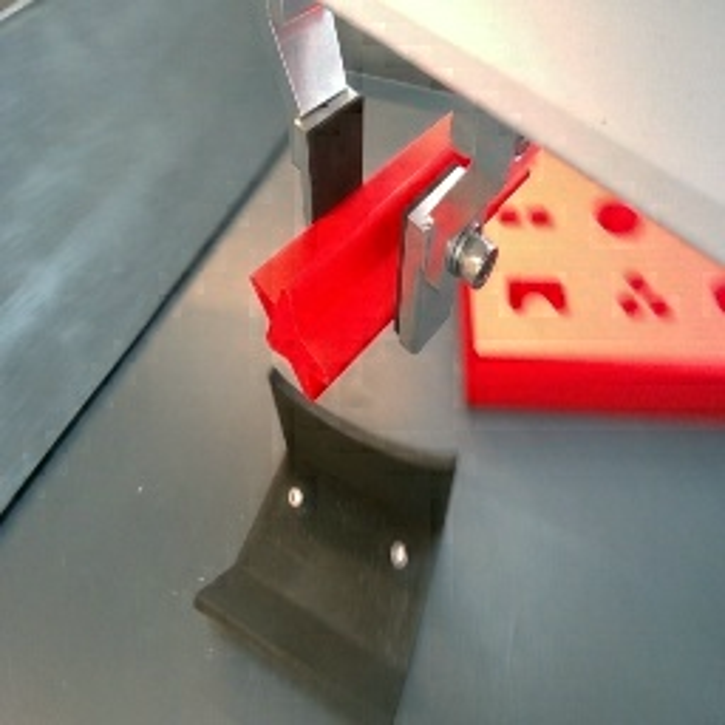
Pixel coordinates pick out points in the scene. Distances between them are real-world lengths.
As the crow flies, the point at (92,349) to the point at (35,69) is 188 mm.
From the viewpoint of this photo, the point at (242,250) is 439 mm away.
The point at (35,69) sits 373 mm from the camera.
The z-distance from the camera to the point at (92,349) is 362 mm.
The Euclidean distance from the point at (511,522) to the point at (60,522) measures 317 mm.
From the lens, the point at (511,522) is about 297 mm away.
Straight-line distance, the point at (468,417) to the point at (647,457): 126 mm.
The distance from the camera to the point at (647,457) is 313 mm.
